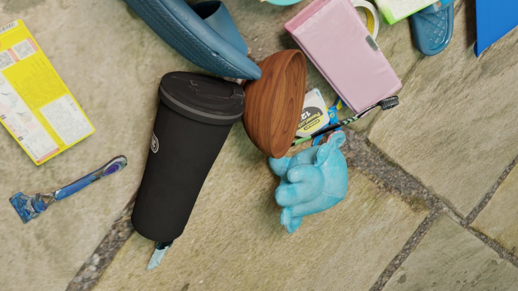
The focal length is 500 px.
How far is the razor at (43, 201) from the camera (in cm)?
62.0
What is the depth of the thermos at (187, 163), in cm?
64.1
